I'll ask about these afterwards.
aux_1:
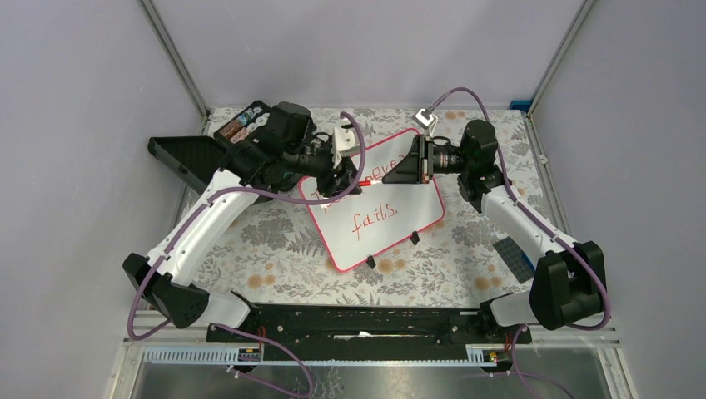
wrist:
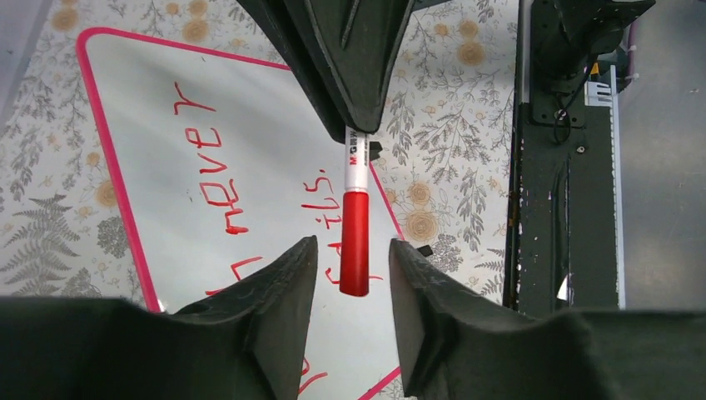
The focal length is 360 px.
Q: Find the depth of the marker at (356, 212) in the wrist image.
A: The marker at (356, 212) in the wrist image lies at roughly 14.5 centimeters from the camera.
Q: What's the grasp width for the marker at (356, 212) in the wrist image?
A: The marker at (356, 212) in the wrist image is roughly 1.1 centimeters across.
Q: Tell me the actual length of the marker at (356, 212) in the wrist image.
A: Tip to tip, the marker at (356, 212) in the wrist image measures about 6.7 centimeters.
